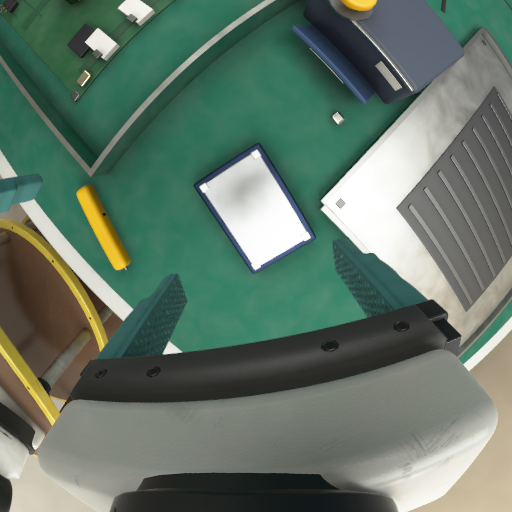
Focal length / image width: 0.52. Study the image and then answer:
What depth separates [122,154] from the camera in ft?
1.068

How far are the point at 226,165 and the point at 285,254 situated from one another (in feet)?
0.459

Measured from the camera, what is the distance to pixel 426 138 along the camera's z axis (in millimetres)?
314

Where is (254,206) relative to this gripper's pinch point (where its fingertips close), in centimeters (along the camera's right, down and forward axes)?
(-0.2, -7.4, 14.8)

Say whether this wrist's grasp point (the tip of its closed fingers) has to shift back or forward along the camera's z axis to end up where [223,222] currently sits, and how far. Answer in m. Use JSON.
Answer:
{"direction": "forward", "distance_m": 0.157}

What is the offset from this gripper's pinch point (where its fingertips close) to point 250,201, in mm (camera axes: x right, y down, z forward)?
(-7, -80, 146)

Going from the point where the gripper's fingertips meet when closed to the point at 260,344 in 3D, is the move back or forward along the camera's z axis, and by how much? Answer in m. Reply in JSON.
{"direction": "back", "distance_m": 0.113}

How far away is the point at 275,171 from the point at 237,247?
111mm

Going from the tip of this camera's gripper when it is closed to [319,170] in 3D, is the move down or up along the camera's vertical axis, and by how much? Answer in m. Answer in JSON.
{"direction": "up", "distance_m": 0.126}

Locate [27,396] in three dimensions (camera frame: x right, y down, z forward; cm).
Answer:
(-37.6, 23.1, 28.0)

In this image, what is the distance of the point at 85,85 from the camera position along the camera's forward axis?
28.7 centimetres

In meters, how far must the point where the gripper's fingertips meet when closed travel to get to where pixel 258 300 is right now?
0.224

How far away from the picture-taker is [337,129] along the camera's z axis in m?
0.319

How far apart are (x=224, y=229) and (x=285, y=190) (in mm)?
94

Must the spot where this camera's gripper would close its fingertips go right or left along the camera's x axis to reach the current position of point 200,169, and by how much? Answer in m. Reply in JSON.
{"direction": "left", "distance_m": 0.075}

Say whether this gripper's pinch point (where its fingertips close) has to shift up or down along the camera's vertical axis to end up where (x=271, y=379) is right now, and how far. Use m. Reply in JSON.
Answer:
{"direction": "down", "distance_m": 0.018}

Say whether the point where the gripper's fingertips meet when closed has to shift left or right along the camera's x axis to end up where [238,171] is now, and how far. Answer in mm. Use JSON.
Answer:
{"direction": "left", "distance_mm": 22}

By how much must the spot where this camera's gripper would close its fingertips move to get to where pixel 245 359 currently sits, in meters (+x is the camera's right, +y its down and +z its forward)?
(-0.003, 0.016, -0.118)

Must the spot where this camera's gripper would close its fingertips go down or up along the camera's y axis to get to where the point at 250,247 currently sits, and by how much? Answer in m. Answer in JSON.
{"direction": "up", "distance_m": 0.023}

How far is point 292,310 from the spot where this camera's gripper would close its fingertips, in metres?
0.241
